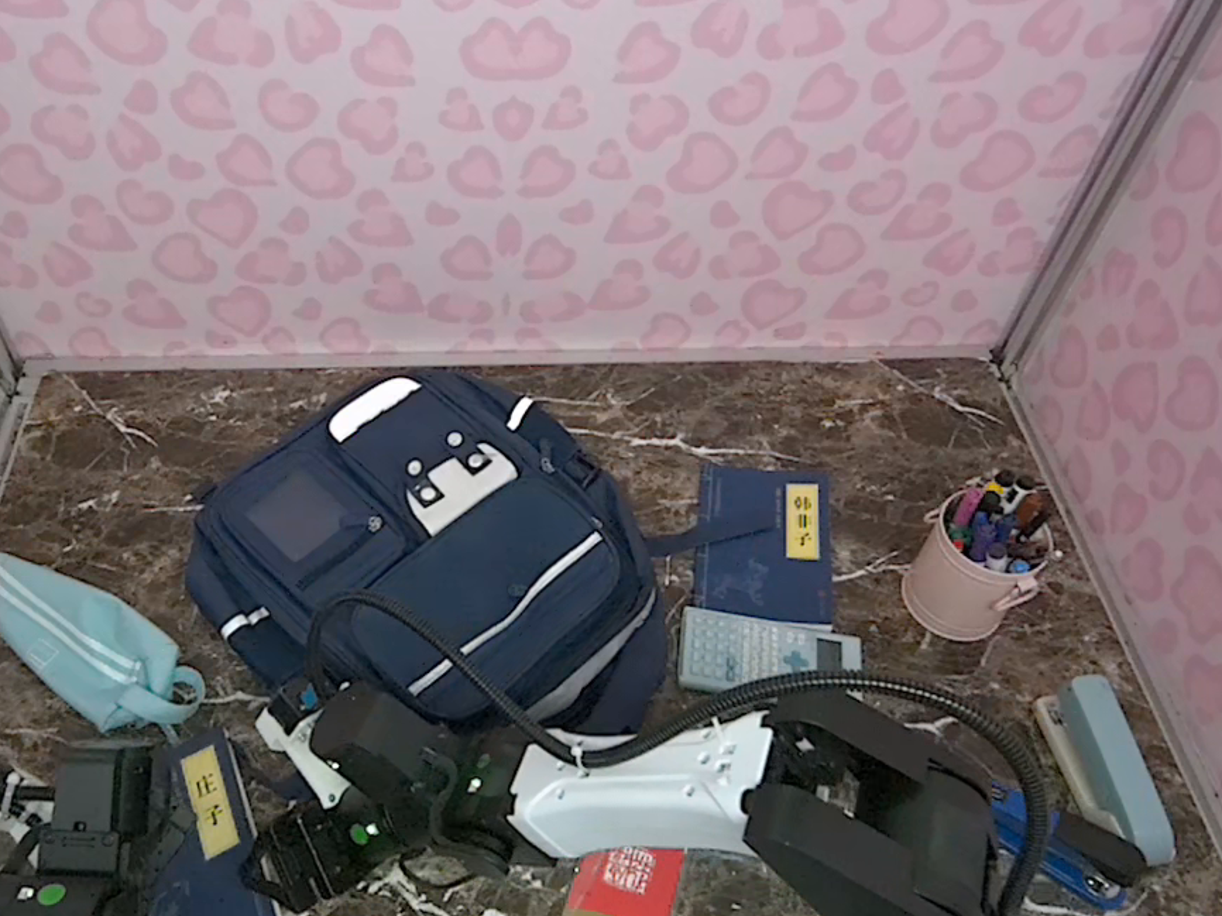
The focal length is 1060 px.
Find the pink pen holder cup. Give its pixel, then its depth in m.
(988, 552), 0.903 m
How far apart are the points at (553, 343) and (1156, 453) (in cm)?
62.9
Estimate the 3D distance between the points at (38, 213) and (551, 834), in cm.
84.0
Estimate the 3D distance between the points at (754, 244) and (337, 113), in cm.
47.1
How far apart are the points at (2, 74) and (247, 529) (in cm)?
48.5
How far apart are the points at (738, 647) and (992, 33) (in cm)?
61.2
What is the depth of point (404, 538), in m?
1.001
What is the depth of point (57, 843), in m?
0.659
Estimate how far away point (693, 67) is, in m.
0.998
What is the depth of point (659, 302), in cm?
121.2
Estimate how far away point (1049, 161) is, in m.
1.073
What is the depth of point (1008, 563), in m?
0.915
